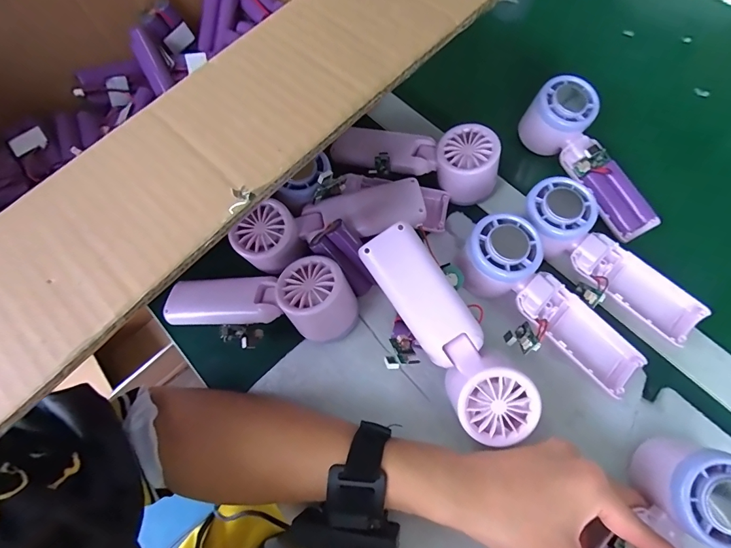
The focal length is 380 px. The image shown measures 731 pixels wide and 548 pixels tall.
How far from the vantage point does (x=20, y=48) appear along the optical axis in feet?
1.535

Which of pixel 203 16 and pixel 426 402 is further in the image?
pixel 203 16

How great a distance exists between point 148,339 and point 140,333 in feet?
0.094

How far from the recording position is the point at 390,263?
270 mm

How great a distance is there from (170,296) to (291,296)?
0.128 meters

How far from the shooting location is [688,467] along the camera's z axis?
238 mm

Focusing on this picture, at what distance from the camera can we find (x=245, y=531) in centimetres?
39.9

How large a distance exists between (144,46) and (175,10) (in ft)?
0.163

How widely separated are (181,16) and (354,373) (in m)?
0.407

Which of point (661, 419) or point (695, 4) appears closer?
point (661, 419)

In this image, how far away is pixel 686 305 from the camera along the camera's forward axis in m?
0.315

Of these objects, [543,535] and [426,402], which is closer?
[543,535]

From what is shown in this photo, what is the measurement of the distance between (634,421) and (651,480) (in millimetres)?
41

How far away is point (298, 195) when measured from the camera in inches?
13.21

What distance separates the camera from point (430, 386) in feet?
1.008

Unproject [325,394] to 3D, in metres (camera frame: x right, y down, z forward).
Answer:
(-0.033, 0.099, 0.315)

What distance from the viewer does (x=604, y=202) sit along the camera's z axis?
362 millimetres

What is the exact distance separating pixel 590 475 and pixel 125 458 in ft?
0.924

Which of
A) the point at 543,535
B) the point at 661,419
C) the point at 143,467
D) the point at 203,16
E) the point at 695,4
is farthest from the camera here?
the point at 695,4

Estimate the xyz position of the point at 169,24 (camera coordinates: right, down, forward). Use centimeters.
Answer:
(-20.6, -26.2, 40.3)

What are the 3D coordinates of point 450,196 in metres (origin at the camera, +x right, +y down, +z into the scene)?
(0.081, -0.074, 0.366)

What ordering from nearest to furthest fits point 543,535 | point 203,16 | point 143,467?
point 543,535
point 143,467
point 203,16

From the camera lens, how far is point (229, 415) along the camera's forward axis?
0.282 metres
